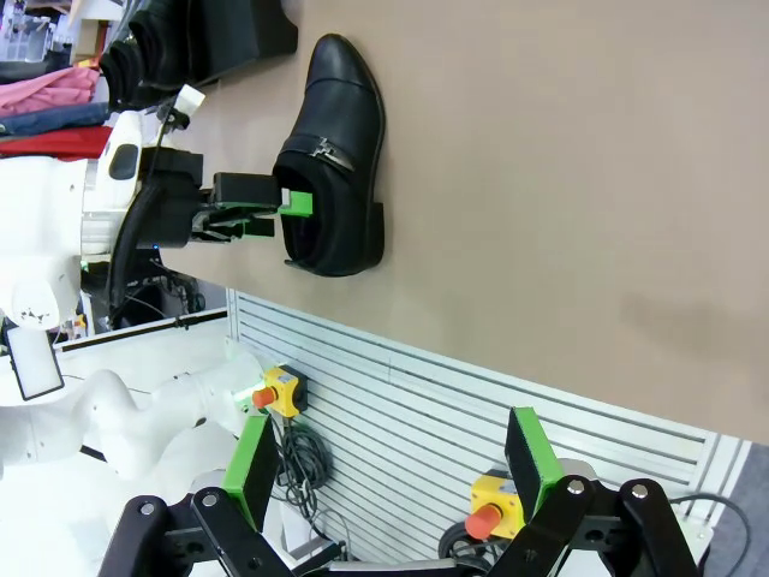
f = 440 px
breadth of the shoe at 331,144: 101 mm
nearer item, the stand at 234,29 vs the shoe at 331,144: the shoe
